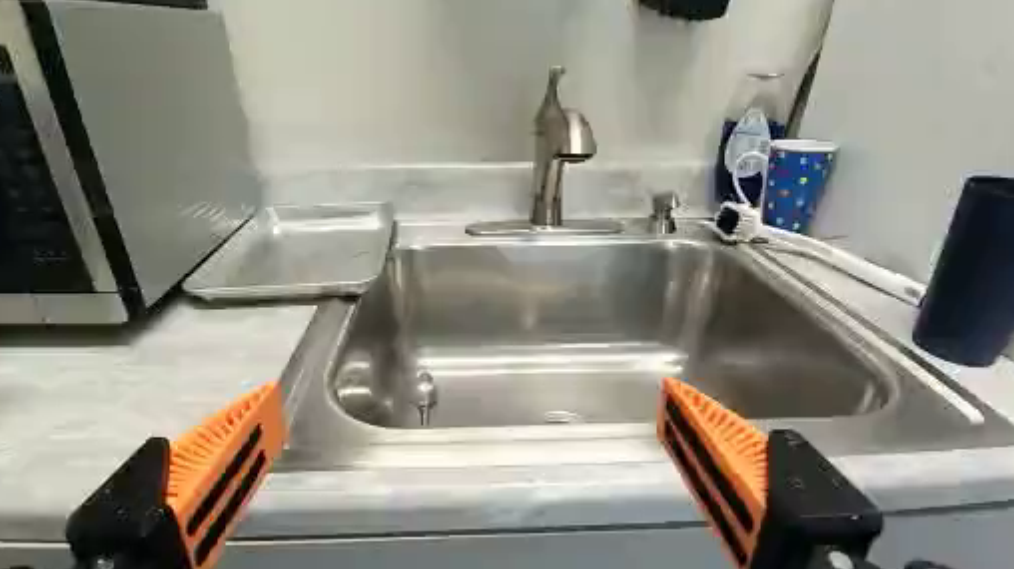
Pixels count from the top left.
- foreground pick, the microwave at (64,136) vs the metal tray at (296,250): The microwave
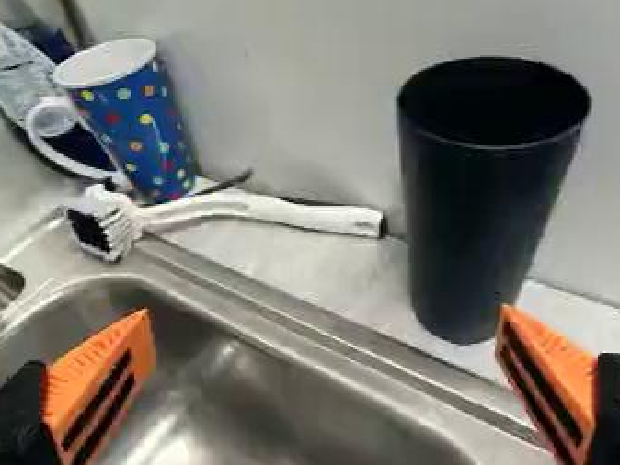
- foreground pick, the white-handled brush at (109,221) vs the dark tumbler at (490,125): The dark tumbler
